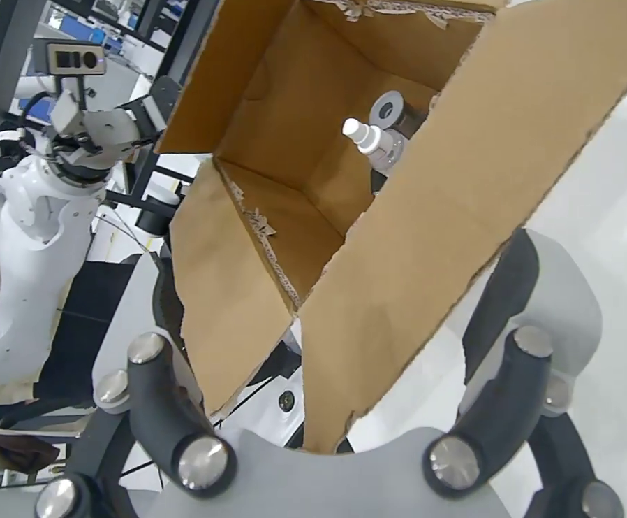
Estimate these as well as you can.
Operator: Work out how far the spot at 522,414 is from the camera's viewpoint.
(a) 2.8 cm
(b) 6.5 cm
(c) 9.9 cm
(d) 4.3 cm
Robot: (b) 6.5 cm
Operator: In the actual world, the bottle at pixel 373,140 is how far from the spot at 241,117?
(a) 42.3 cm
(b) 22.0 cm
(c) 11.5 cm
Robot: (b) 22.0 cm
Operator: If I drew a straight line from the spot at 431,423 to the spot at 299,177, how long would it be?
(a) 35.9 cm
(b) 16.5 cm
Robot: (a) 35.9 cm
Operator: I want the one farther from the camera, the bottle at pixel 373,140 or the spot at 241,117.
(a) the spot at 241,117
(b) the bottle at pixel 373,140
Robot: (a) the spot at 241,117
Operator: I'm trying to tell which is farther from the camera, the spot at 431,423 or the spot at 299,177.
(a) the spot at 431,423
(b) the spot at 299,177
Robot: (b) the spot at 299,177
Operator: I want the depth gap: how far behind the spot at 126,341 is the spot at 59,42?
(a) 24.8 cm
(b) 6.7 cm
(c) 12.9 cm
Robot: (a) 24.8 cm
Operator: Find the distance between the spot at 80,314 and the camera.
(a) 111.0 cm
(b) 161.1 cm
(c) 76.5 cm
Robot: (c) 76.5 cm
